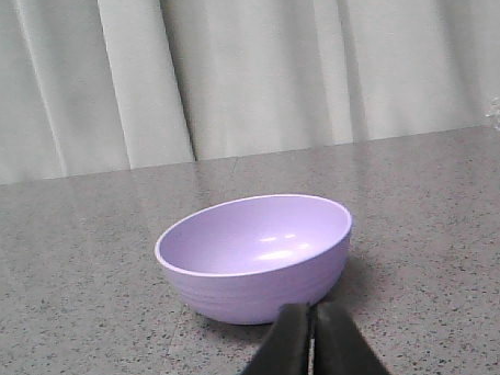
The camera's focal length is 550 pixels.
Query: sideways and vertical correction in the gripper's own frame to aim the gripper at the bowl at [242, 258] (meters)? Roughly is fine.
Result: 0.05 m to the left, 0.12 m down.
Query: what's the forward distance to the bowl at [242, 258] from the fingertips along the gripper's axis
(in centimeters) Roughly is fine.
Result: Roughly 28 cm.
